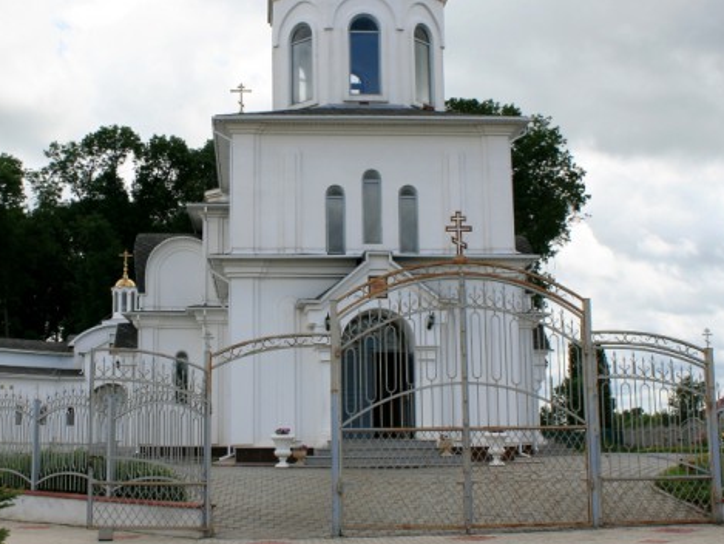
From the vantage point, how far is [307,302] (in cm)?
2602

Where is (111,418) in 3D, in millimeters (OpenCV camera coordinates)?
(-3192, 1865, 13865)

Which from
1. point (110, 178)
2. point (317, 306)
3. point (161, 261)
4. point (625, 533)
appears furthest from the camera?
point (110, 178)

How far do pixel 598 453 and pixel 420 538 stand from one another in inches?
99.4

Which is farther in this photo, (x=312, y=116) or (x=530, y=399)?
(x=312, y=116)

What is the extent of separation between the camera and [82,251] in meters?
59.6

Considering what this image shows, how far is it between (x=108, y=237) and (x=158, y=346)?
24301 millimetres

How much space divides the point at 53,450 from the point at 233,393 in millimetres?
10277

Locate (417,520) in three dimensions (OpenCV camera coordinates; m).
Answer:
(0.69, 3.16, 14.33)

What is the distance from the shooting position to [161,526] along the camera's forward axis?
1408cm

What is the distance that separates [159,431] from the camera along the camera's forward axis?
14055 mm

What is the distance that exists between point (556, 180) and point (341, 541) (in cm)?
3898

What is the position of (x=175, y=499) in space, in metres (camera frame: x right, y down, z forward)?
(-2.45, 2.98, 14.36)

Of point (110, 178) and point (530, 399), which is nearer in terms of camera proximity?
point (530, 399)

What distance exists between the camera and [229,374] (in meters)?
28.8

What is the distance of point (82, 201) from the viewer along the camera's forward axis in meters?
65.0

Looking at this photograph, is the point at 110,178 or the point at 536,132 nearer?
the point at 536,132

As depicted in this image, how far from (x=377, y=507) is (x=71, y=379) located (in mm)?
27411

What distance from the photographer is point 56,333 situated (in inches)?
2442

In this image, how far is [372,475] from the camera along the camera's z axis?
1562 centimetres

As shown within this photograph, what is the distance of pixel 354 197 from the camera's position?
2773 cm

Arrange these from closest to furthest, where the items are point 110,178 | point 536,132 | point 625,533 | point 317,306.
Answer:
point 625,533 → point 317,306 → point 536,132 → point 110,178

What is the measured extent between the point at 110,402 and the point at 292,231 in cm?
1365
